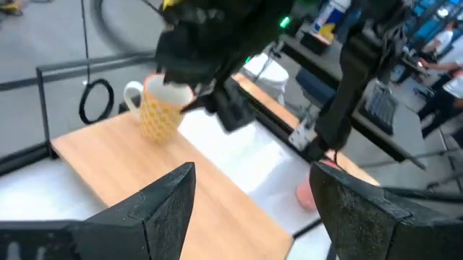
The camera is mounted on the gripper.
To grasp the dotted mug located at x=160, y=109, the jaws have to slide left.
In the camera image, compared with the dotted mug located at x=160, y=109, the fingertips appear lower.
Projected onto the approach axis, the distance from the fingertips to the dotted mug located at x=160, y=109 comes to 29.5 cm.
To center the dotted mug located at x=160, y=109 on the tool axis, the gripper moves 13.6 cm left and 4.5 cm down.
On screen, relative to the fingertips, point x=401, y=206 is lower.
